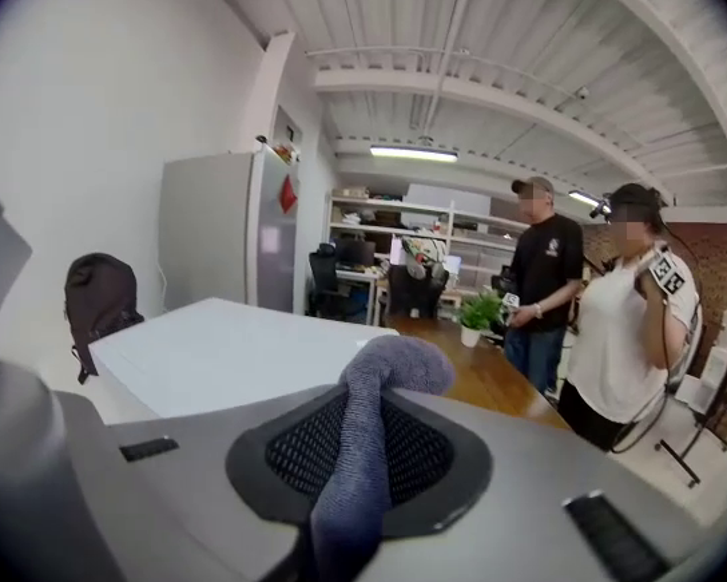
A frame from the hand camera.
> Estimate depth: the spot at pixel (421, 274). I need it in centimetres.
The depth is 150.6 centimetres.
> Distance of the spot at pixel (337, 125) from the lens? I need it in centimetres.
246.3 centimetres.
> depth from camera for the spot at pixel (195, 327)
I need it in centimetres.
It's 30.7 centimetres away.
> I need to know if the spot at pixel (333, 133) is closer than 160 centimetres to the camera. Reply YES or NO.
NO
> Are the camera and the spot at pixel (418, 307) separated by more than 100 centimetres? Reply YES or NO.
YES
